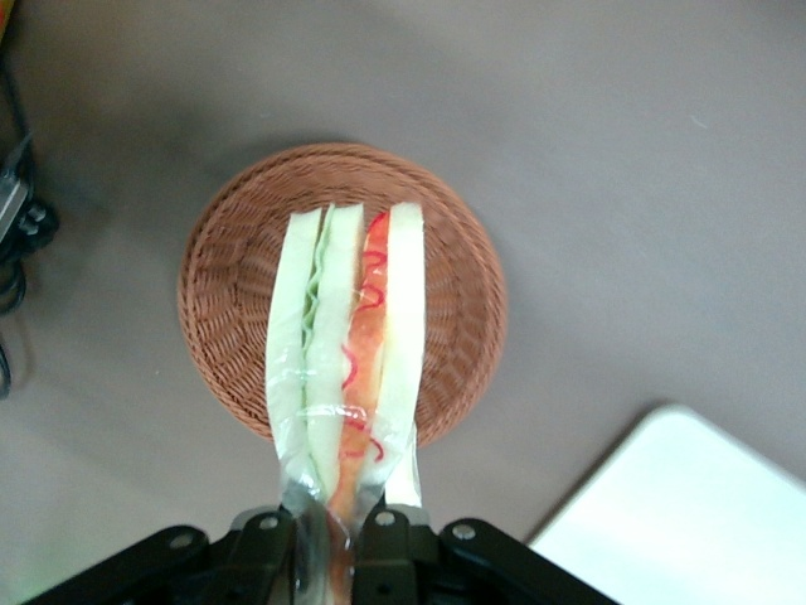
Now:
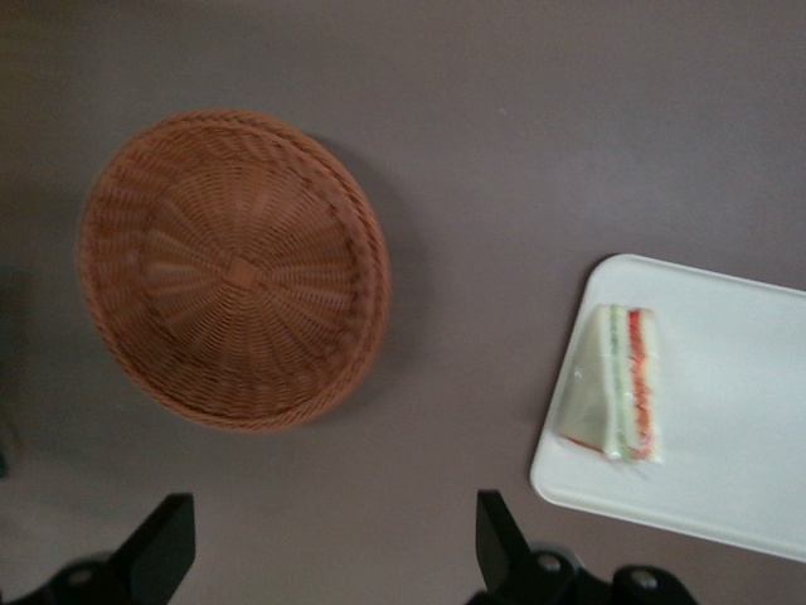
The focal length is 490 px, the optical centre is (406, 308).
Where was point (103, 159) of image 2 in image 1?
[242, 132]
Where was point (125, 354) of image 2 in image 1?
[199, 340]
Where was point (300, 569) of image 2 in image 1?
hidden
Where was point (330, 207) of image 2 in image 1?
[458, 278]
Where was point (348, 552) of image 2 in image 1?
hidden
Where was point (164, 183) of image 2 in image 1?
[304, 189]
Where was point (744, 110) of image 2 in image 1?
out of view
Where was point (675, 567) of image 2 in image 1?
out of view
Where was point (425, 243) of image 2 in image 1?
[523, 338]
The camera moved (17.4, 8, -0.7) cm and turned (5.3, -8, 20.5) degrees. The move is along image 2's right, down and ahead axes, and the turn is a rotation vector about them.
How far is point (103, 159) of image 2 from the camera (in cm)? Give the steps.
Match in image 1: (242, 132)
Lens distortion: small
With the camera's turn undone = (242, 132) rotated by (-5.3, 8, -20.5) degrees = (277, 239)
Disparity in x = 277 - 103 = 174 px
Pixels from centre = 277 - 406 = -129 px
Depth = (focal length · move right - pixels from centre · move ahead) / disparity = (490 · 17.4 - (-129) · (-0.7)) / 174 = (8526 - 90.3) / 174 = 8435.7 / 174 = 48.5 cm
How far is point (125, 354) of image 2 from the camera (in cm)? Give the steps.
Match in image 1: (199, 340)
Lens distortion: small
With the camera's turn undone = (199, 340) rotated by (-5.3, 8, -20.5) degrees = (303, 440)
Disparity in x = 303 - 125 = 178 px
Pixels from centre = 303 - 406 = -103 px
Depth = (focal length · move right - pixels from centre · move ahead) / disparity = (490 · 17.4 - (-103) · (-0.7)) / 178 = (8526 - 72.1) / 178 = 8453.9 / 178 = 47.5 cm
